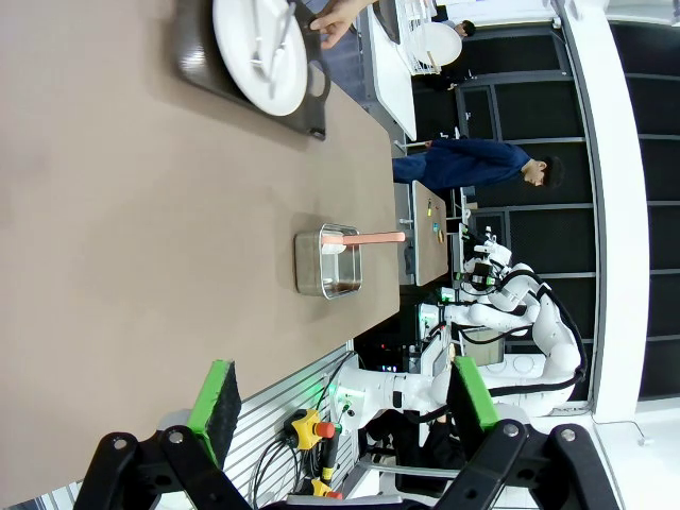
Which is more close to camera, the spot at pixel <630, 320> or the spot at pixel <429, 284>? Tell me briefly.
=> Closer: the spot at pixel <429, 284>
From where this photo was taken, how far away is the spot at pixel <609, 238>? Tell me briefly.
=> Roughly 344.1 centimetres from the viewpoint.
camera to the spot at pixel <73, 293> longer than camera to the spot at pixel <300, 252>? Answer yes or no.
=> no
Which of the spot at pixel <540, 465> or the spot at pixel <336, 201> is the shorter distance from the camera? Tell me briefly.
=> The spot at pixel <540, 465> is nearer.
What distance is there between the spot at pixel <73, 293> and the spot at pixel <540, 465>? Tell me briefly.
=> Looks like 35.3 centimetres.
